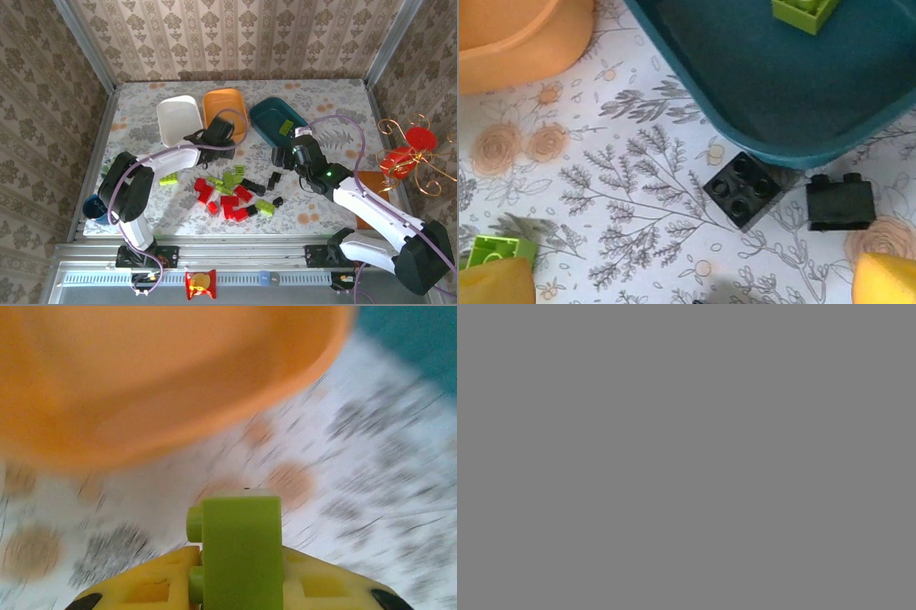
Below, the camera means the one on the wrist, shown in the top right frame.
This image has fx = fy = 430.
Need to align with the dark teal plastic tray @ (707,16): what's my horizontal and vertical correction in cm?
right by 1.4; up by 0.6
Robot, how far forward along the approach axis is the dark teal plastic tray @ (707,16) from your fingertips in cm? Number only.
23.5
